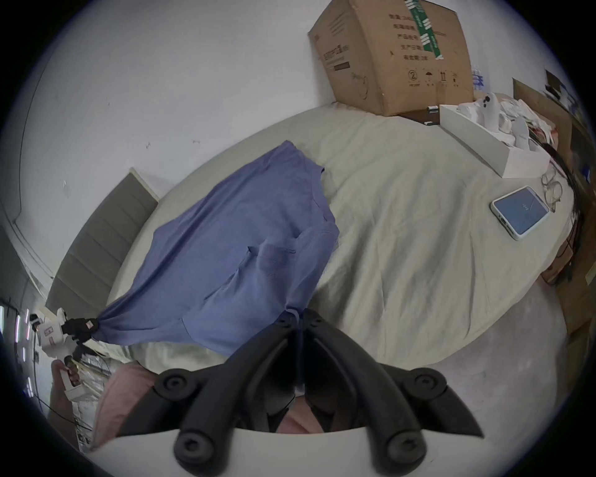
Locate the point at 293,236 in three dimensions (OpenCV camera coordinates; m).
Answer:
(-0.006, -0.003, 0.245)

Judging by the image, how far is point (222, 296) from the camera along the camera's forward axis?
0.221 meters

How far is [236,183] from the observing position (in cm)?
43.1

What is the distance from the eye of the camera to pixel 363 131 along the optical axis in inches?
16.44

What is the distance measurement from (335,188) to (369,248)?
0.458ft

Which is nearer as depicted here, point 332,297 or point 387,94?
point 332,297

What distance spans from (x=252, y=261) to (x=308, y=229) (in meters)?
0.090

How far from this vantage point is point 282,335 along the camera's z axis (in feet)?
0.248

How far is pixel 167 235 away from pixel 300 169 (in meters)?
0.447

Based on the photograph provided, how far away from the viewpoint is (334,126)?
515 mm

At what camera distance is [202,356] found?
18.4 cm

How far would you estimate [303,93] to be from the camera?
0.827m

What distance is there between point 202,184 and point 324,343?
0.793m

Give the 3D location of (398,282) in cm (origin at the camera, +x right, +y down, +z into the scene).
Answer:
(10.8, 4.7, 16.7)

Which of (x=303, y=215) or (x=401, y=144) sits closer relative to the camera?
(x=303, y=215)

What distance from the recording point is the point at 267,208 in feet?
1.011

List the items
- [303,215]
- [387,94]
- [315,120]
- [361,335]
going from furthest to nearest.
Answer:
1. [315,120]
2. [387,94]
3. [303,215]
4. [361,335]

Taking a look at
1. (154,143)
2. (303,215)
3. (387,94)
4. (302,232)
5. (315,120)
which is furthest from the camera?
(154,143)

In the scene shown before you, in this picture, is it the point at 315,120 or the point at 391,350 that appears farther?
the point at 315,120

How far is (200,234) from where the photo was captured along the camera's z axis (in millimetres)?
361

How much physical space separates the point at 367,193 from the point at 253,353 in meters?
0.267

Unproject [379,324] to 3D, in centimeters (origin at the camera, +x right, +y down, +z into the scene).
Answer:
(8.0, 8.5, 15.0)

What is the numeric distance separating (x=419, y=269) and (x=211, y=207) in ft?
1.483
